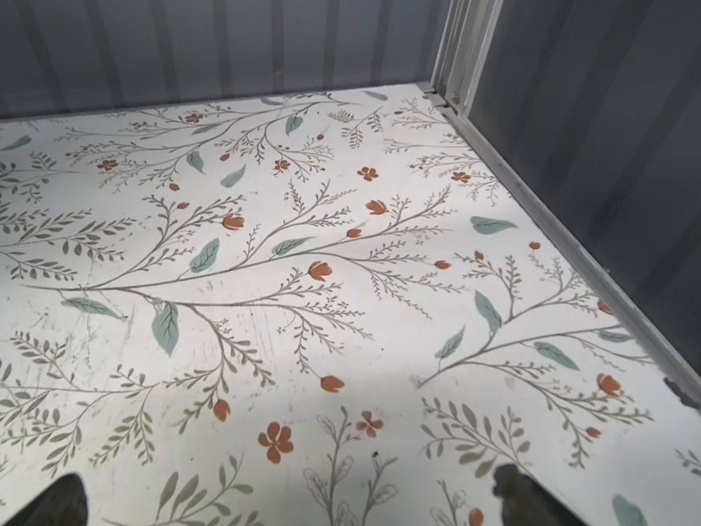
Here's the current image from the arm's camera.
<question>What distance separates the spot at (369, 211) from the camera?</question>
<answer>About 31.1 cm</answer>
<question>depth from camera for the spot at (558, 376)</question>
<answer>About 23.9 cm</answer>
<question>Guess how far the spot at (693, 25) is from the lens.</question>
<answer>About 27.7 cm</answer>
